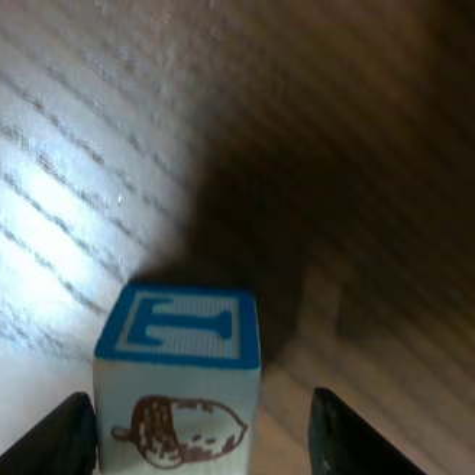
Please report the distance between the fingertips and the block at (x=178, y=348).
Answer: 21 mm.
